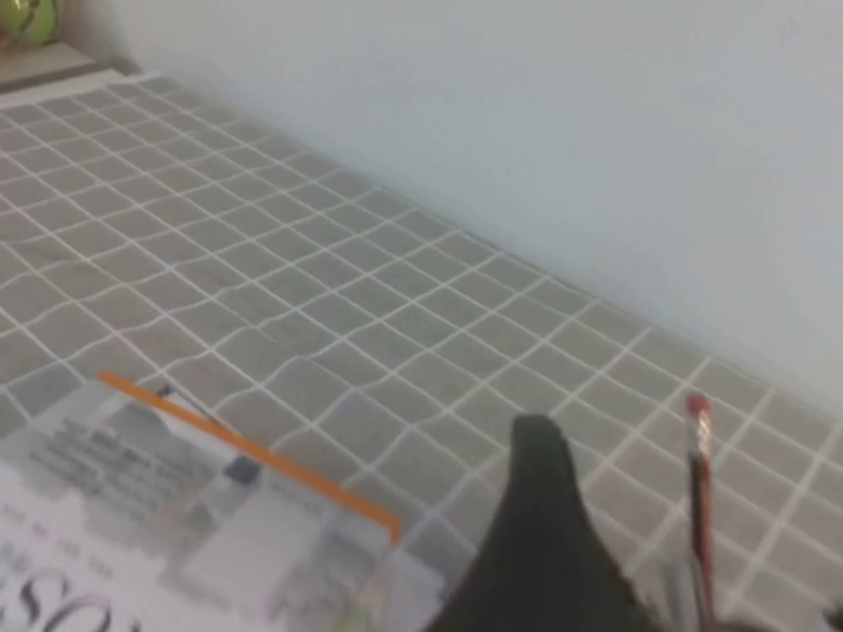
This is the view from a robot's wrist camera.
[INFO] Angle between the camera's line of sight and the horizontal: 34°
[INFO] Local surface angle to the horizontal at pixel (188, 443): 3°
